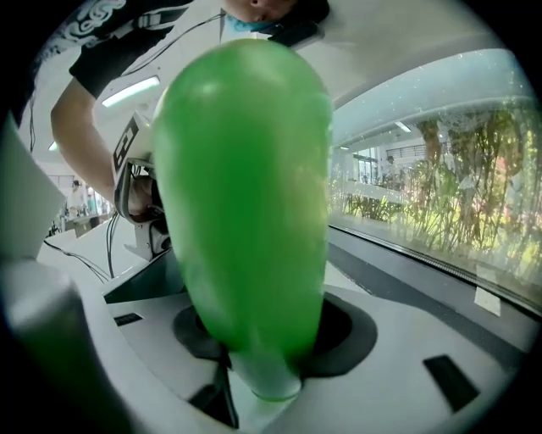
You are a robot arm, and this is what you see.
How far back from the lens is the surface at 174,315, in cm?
4.6 cm
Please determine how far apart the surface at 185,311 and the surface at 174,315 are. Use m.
0.007 m
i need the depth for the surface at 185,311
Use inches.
2.0 in
